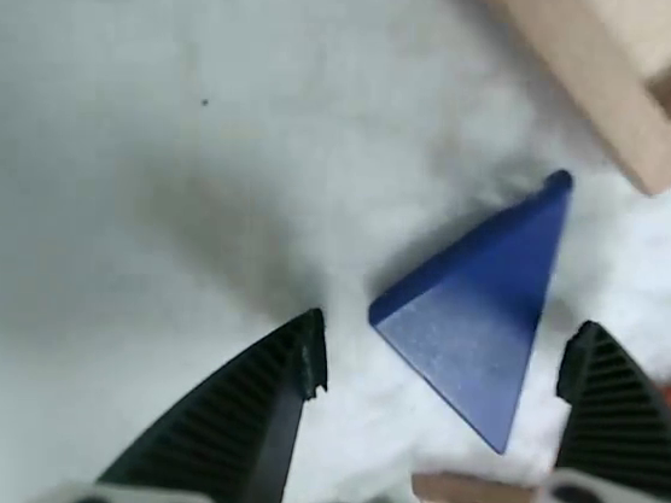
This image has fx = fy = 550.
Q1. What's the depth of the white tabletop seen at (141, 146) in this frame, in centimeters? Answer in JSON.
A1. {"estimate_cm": 12}

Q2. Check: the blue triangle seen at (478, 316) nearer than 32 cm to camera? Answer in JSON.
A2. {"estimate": true}

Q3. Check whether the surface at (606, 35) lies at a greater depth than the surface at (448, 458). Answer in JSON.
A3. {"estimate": false}

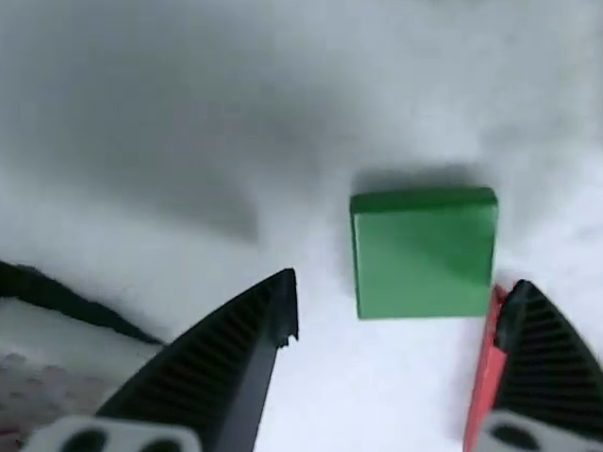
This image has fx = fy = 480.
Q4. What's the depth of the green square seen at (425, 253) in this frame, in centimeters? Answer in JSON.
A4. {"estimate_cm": 13}

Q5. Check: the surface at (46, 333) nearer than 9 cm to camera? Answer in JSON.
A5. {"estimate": false}

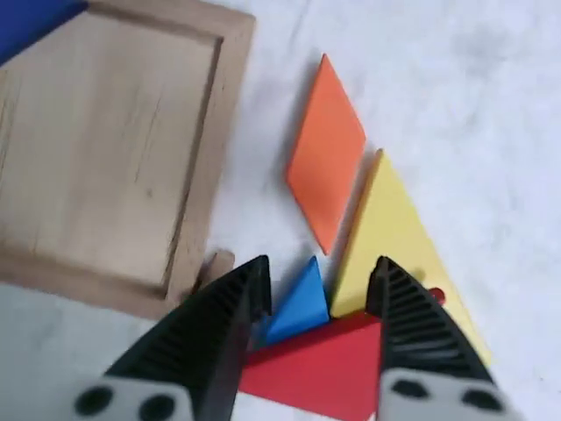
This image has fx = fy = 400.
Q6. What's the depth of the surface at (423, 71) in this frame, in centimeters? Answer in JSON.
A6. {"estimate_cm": 16}

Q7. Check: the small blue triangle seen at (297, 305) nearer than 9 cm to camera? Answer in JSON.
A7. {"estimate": false}

